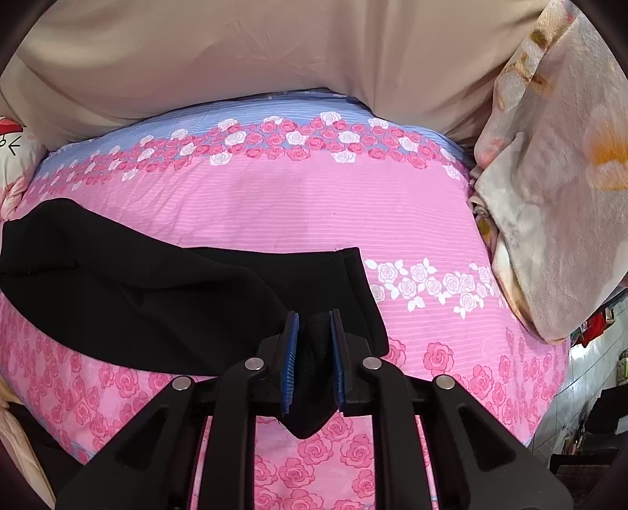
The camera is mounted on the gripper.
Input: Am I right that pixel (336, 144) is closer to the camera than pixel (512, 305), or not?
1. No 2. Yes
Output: 1. No
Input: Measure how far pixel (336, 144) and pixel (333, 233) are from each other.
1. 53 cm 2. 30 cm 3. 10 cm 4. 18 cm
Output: 4. 18 cm
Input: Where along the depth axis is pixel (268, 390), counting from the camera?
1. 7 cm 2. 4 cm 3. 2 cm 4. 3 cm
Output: 1. 7 cm
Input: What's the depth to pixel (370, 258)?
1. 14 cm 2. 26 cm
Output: 2. 26 cm
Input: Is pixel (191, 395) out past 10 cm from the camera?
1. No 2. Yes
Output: 1. No
